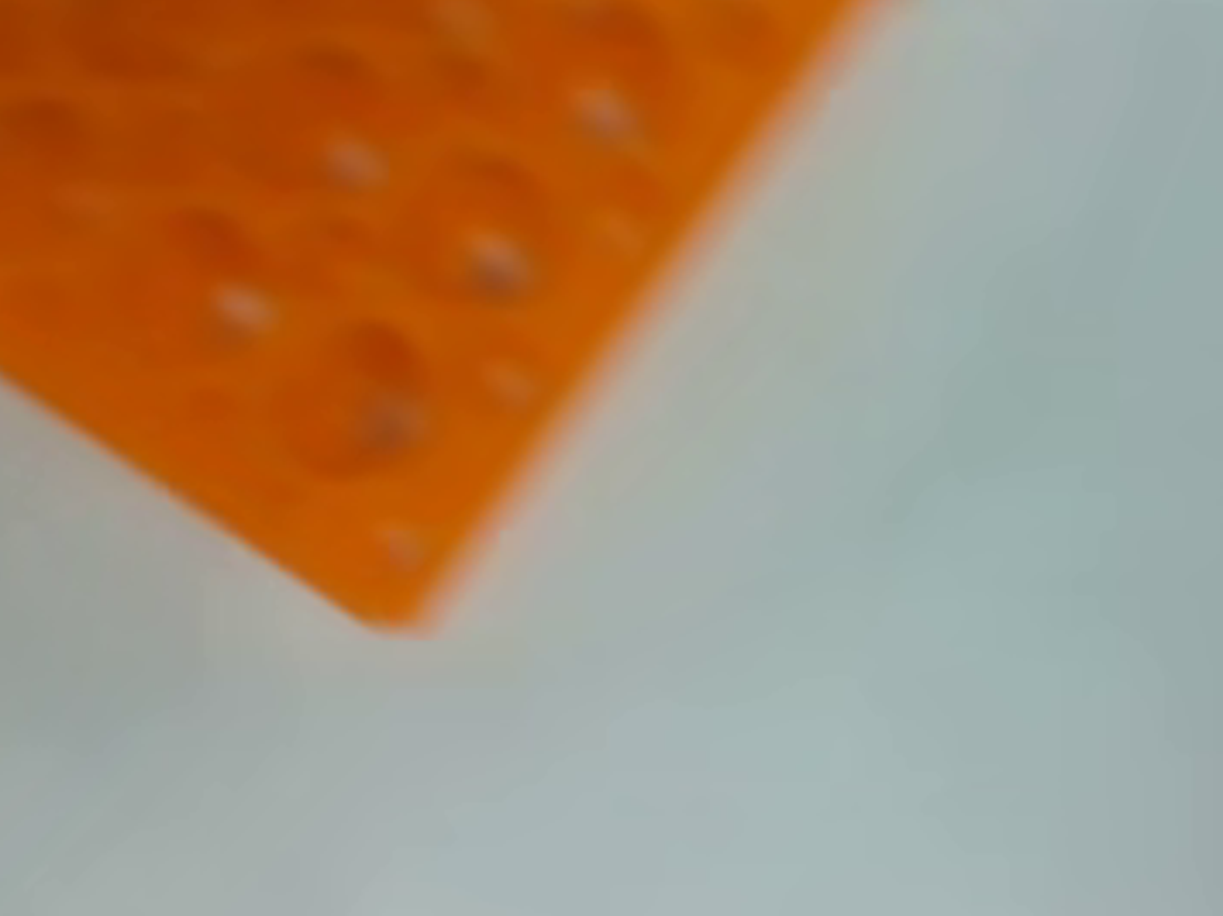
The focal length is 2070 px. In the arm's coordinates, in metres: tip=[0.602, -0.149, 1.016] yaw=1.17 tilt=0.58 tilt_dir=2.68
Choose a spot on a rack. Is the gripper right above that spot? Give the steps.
Rack: at (198, 84)
Where the gripper would land: (565, 698)
Gap right in the image ~ -0.065 m
Gap up in the image ~ 0.107 m
Image right, in the arm's axes = (cos(yaw), sin(yaw)) = (cos(1.17), sin(1.17)) = (0.390, 0.921)
Image up, in the arm's axes = (-sin(yaw), cos(yaw)) = (-0.921, 0.390)
Move = gap right * image right + gap up * image up = -0.065 * (0.390, 0.921) + 0.107 * (-0.921, 0.390) = (-0.124, -0.018) m
Target = tip + move = (0.602, -0.149) + (-0.124, -0.018) = (0.478, -0.167) m
Distance to move = sqrt((-0.124)**2 + (-0.018)**2) = 0.125 m
Lined up (within 0.02 m)? 0.125 >= 0.02, so no
